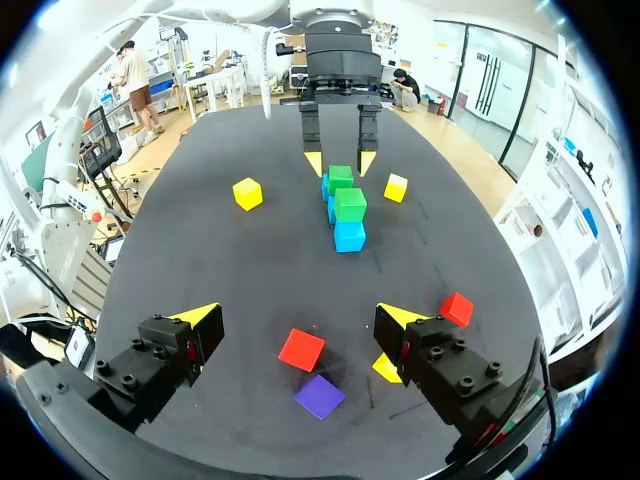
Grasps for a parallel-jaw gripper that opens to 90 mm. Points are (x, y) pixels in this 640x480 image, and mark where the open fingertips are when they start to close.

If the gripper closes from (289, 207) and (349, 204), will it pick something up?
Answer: No

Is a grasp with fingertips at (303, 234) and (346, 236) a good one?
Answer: No

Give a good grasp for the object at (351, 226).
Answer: [[326, 223], [369, 220]]

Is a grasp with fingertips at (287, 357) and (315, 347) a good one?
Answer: No

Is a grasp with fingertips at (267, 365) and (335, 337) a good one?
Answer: Yes

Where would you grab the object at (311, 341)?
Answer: [[276, 342], [328, 362]]

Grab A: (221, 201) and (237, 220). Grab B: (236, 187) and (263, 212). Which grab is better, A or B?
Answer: B

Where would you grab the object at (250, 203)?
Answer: [[232, 209], [270, 199]]

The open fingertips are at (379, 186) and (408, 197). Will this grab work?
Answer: Yes

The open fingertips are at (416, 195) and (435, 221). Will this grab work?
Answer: No

